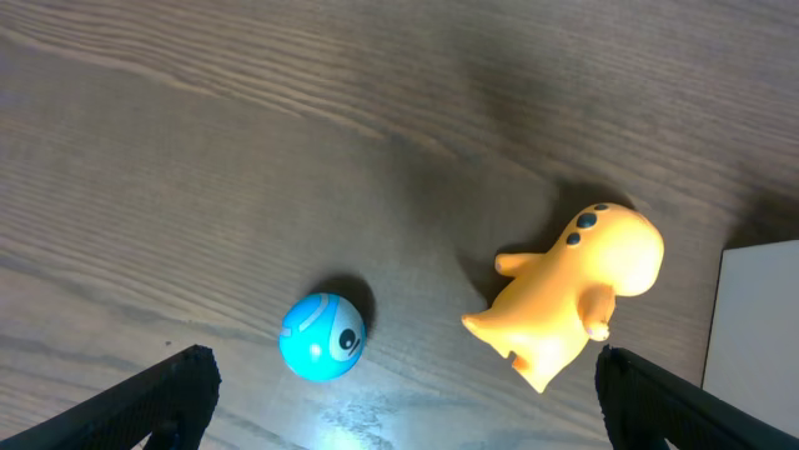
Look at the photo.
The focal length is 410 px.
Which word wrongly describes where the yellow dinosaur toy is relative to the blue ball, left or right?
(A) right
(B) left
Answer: B
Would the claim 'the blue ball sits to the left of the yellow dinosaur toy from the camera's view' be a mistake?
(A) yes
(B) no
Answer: B
